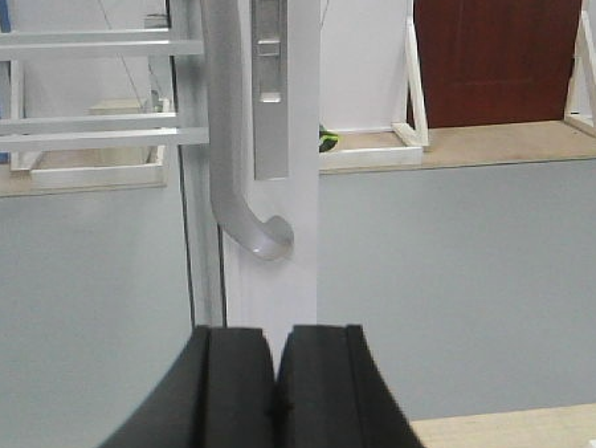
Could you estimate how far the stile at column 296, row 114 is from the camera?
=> 49.8cm
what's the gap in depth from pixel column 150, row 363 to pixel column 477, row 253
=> 154.1cm
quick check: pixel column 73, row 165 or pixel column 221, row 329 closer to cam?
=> pixel column 221, row 329
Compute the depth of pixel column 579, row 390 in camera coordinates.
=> 151.8cm
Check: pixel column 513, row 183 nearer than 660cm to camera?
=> yes
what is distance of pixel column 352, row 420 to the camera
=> 8.7cm
